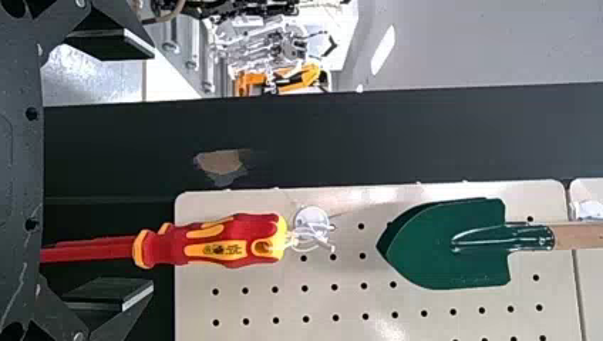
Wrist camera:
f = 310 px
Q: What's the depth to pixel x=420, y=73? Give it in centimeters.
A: 242.3cm
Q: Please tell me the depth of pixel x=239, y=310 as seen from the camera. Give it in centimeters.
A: 29.2cm
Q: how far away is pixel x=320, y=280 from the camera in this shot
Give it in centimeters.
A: 29.7cm
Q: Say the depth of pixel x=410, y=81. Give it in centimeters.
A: 255.9cm
